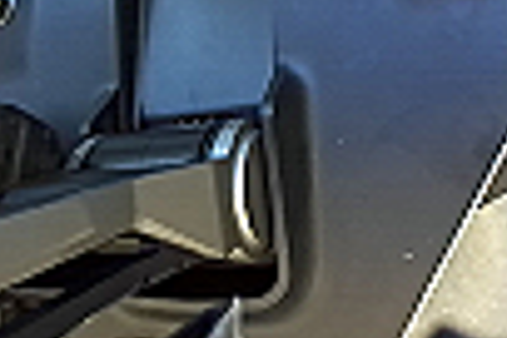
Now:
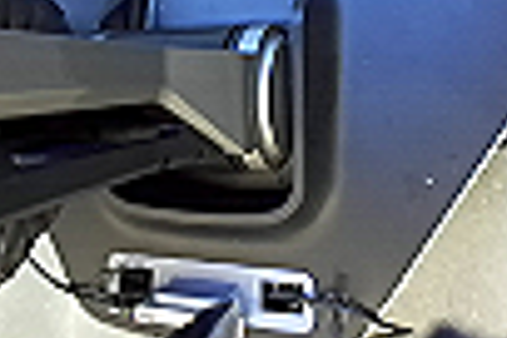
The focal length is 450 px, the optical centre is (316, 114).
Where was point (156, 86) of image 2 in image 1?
[130, 216]
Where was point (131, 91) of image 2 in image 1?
[103, 232]
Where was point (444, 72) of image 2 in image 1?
[412, 149]
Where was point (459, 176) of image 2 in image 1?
[438, 247]
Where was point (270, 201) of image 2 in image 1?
[262, 285]
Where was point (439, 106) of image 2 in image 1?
[411, 183]
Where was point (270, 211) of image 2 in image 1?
[262, 295]
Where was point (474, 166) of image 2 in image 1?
[450, 239]
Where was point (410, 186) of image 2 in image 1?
[390, 263]
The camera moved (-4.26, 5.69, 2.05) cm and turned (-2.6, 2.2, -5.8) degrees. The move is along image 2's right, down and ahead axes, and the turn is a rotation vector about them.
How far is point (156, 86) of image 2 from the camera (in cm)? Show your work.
Match in image 1: (130, 216)
Lens distortion: small
Without the rotation = (130, 216) rotated by (2.6, -2.2, 5.8) degrees = (103, 176)
Shift in y = 176 - 86 = 90 px
Pixels from centre = 176 - 114 = 62 px
Depth = (focal length * move down - pixels from centre * move ahead) / shift = (450 * 5.69 - 62 * 2.05) / 90 = (2560.5 - 127.1) / 90 = 2433.4 / 90 = 27.0 cm
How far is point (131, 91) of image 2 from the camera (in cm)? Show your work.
Match in image 1: (103, 232)
Lens distortion: small
Without the rotation = (103, 232) rotated by (2.6, -2.2, 5.8) degrees = (74, 189)
Shift in y = 189 - 91 = 98 px
Pixels from centre = 189 - 114 = 75 px
Depth = (focal length * move down - pixels from centre * move ahead) / shift = (450 * 5.69 - 75 * 2.05) / 98 = (2560.5 - 153.75) / 98 = 2406.75 / 98 = 24.6 cm
